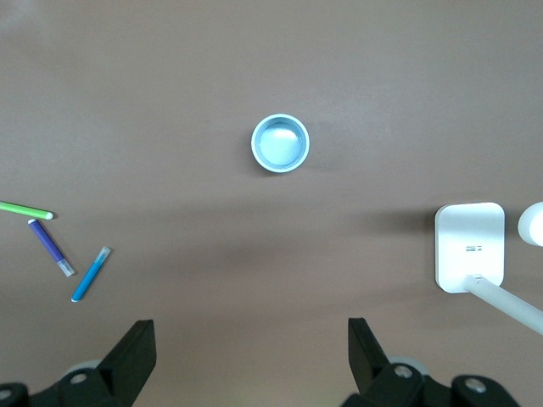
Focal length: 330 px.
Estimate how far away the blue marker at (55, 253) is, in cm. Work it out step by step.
Real size ≈ 13.0 cm
Opposite edges: (31, 220), (71, 274)
Size in the image = √((71 − 31)² + (274 − 220)²) = 67 px
Distance from the camera = focal length × real size ÷ size in the image = 330 × 13.0 ÷ 67 = 64.0 cm
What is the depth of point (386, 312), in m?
0.642
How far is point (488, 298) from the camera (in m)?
0.532
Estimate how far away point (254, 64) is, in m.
0.587
